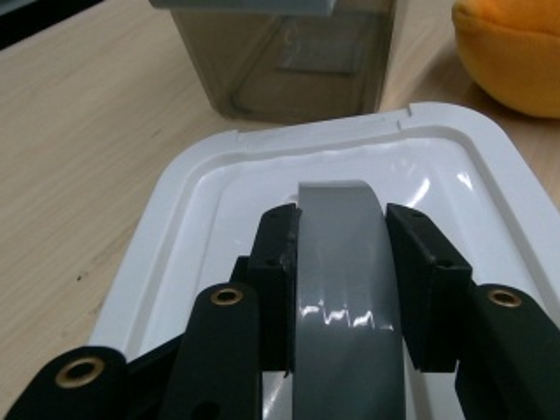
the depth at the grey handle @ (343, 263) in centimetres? 9.2
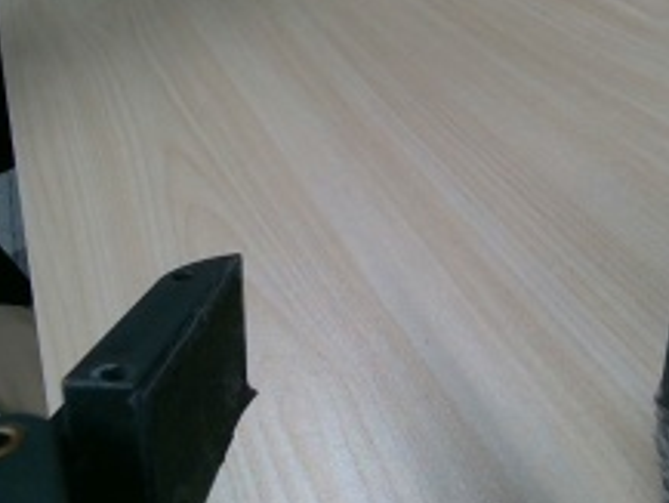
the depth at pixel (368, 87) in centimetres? 24.6
